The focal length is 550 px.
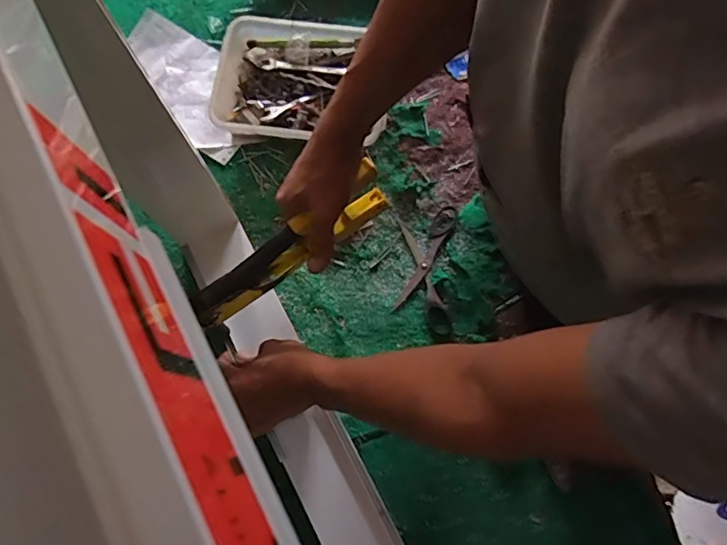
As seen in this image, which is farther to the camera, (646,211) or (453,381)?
(453,381)

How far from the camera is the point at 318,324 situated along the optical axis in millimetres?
683

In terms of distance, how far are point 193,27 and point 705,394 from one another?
80.4cm

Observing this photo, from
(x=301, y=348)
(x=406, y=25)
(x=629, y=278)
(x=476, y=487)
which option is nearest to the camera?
(x=629, y=278)

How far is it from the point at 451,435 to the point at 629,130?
0.756 ft

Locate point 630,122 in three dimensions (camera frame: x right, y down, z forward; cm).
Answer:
(11.2, -6.3, 23.2)

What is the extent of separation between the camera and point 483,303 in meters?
0.684

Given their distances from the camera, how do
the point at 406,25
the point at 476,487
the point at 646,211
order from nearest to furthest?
1. the point at 646,211
2. the point at 406,25
3. the point at 476,487

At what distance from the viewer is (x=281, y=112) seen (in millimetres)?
725

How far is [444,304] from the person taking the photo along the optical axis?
27.03 inches

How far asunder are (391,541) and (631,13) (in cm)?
53.3

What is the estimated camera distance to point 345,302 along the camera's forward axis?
2.267 ft

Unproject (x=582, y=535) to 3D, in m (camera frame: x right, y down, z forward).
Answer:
(0.238, 0.285, 0.602)

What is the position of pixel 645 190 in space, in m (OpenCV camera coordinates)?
(0.118, -0.034, 0.232)

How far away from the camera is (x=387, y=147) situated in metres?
0.739

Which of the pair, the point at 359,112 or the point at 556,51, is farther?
the point at 359,112

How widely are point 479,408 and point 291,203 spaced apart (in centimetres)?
28.6

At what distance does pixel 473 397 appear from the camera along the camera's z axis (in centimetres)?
36.3

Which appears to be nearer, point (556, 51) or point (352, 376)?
point (556, 51)

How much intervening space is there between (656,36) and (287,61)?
608mm

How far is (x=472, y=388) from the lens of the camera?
369 millimetres

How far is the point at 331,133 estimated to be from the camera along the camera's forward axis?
50.0cm

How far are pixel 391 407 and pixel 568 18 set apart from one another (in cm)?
29.9
